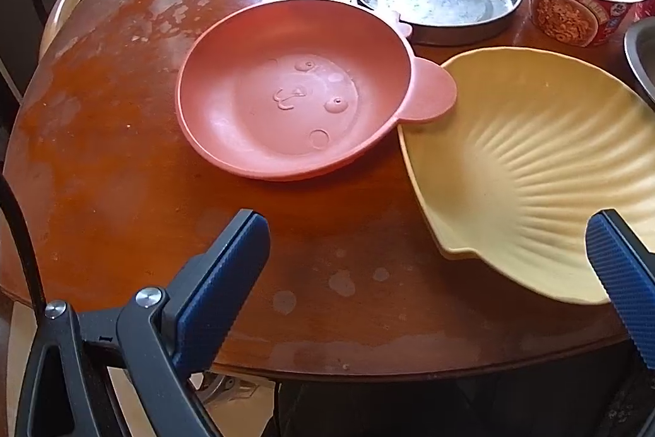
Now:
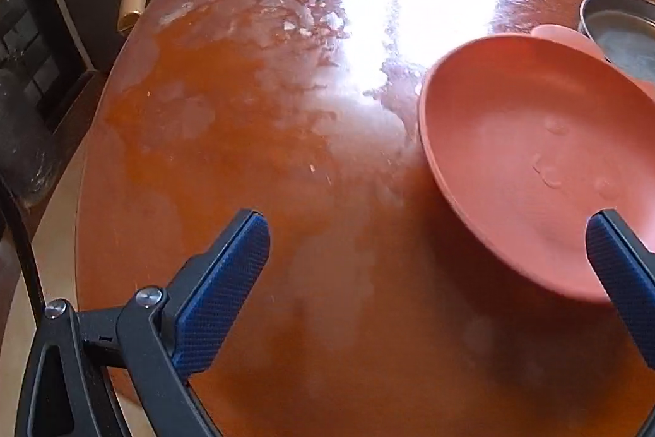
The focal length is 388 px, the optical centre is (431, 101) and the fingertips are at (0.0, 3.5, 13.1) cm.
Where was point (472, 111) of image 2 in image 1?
[225, 72]
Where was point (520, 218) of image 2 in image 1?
[253, 140]
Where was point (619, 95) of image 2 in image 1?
[355, 25]
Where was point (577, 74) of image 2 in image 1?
[318, 19]
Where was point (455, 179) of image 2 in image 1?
[199, 127]
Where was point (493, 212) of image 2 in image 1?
[229, 142]
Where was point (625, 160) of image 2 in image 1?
[360, 78]
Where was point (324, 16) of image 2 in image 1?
[160, 25]
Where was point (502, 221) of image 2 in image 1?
[236, 147]
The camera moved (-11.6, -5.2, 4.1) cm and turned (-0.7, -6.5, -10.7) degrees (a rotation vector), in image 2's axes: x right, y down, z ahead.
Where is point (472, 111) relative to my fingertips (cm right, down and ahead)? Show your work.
In image 1: (225, 72)
Lens distortion: too large to triangulate
Estimated depth ≈ 19.6 cm
Right of the camera = (x − centre x) × depth / focal length = (472 − 431) × 19.6 / 388 = 2.1 cm
Down from the camera = (y − centre y) × depth / focal length = (111 − 101) × 19.6 / 388 = 0.5 cm
Offset = (right, down, depth) − fingertips = (2.1, 0.5, 19.6) − (0.0, 3.5, 13.1) = (2.1, -3.0, 6.5) cm
Between the fingers? no
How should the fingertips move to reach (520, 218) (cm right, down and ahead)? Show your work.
In image 1: (253, 140)
Lens distortion: too large to triangulate
Estimated depth ≈ 16.1 cm
Right of the camera ≈ 3.9 cm
Down from the camera ≈ 5.1 cm
Offset = (right, down, depth) − fingertips = (3.9, 5.1, 16.1) − (0.0, 3.5, 13.1) = (3.9, 1.6, 3.0) cm
Between the fingers? no
